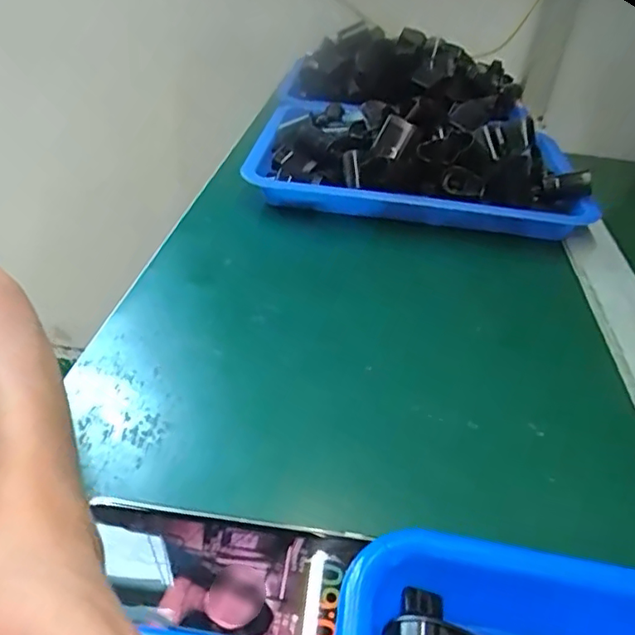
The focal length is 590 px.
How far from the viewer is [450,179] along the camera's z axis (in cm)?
56.7

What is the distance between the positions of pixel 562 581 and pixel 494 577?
0.023m

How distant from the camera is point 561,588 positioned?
20.6 centimetres

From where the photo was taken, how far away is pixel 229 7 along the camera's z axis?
1034 mm

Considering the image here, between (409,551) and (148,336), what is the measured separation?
27.0 centimetres

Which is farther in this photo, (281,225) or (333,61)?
(333,61)

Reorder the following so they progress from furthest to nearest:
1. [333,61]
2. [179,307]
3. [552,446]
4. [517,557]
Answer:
[333,61] > [179,307] > [552,446] > [517,557]

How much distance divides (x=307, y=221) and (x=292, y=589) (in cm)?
37.6

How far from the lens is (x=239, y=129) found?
1.024m

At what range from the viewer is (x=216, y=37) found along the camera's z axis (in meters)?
1.062

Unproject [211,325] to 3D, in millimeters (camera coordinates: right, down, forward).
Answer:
(-76, 6, 424)

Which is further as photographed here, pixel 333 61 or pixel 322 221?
pixel 333 61

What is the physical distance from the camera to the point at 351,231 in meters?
0.550

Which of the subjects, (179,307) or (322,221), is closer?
(179,307)

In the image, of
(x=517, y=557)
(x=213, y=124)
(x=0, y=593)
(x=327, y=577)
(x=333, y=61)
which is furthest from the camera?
(x=213, y=124)

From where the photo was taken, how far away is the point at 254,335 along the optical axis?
16.40 inches

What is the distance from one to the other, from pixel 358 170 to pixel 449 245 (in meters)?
0.120

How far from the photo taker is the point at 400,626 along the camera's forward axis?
7.45 inches

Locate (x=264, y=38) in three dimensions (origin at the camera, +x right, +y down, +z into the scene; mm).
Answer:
(-88, -457, 964)

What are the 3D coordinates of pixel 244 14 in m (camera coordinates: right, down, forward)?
(-0.124, -0.516, 1.003)

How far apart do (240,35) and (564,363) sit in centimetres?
85.3

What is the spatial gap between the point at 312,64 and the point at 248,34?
0.771 feet

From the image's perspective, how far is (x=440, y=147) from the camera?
0.546m
